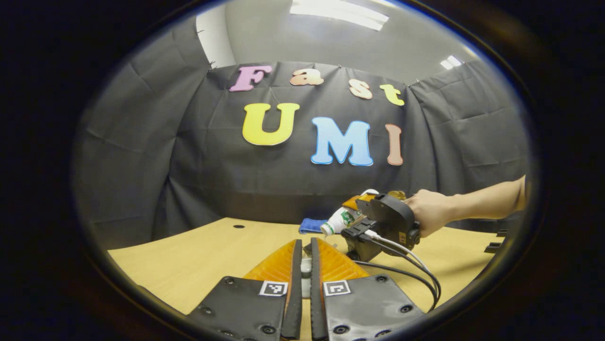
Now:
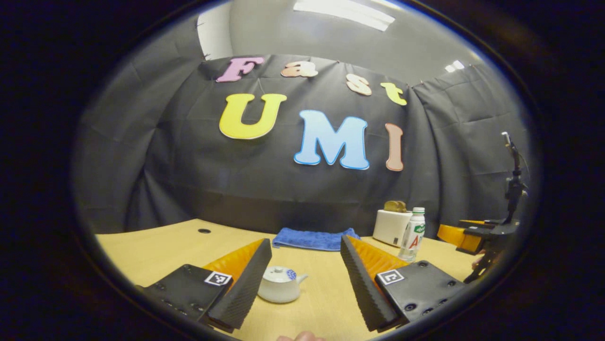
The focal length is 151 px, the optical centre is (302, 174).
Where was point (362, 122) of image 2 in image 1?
[365, 125]
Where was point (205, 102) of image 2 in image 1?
[223, 112]
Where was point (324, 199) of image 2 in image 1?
[338, 192]
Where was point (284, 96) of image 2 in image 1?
[297, 105]
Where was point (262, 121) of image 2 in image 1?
[281, 128]
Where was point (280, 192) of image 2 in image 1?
[301, 188]
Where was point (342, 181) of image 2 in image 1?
[351, 176]
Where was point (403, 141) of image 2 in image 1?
[402, 139]
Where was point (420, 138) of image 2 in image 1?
[418, 135]
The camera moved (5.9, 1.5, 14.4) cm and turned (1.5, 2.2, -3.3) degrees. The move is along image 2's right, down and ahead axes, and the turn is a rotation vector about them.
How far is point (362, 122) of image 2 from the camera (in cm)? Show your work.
Match in image 1: (365, 125)
Lens distortion: too large to triangulate
Depth ~ 75.2 cm
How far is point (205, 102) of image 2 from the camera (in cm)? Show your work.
Match in image 1: (223, 112)
Lens distortion: too large to triangulate
Depth ~ 68.7 cm
